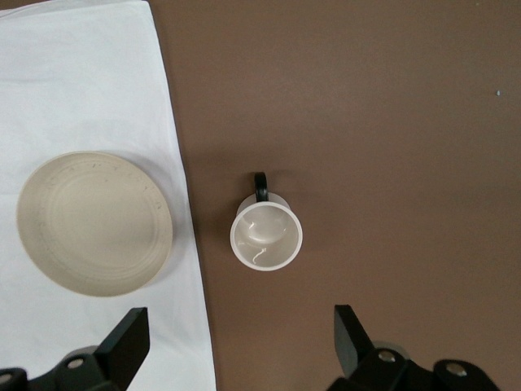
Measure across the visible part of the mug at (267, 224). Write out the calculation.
Actual size ~ 9.7 cm
Opposite edges: (238, 210), (301, 242)
Apparent size = sqrt((301 - 238)**2 + (242 - 210)**2) = 71 px
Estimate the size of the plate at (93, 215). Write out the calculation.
Actual size ~ 22.5 cm
Opposite edges: (18, 224), (171, 224)
Apparent size = 171 - 18 = 153 px
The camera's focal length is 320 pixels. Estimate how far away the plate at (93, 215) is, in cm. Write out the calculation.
Distance from the camera = focal length * actual size / apparent size = 320 * 22.5 / 153 = 47.1 cm
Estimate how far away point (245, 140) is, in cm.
46.2
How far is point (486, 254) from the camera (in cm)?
50.8
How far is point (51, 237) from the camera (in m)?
0.48
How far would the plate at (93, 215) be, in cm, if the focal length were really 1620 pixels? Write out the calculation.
Distance from the camera = focal length * actual size / apparent size = 1620 * 22.5 / 153 = 238.2 cm
